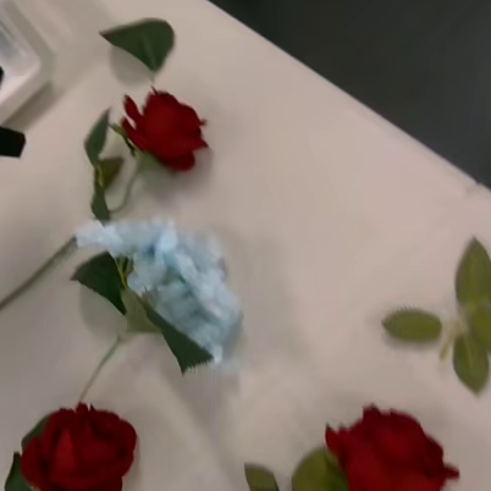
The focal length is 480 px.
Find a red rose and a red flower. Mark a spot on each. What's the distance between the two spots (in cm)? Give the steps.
Red rose: pixel (391, 468), depth ≈ 31.5 cm
Red flower: pixel (82, 454), depth ≈ 38.0 cm
Gap in the image plane ≈ 22.5 cm
Depth gap = 38.0 - 31.5 = 6.5 cm
Total distance = √(gap in the image plane² + depth gap²) = √(22.5² + 6.5²) = 23.4 cm
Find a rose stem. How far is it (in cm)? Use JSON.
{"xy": [9, 299], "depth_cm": 53.0}
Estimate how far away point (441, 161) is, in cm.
43.1
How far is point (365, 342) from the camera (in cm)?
40.5
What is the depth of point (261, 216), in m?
0.47
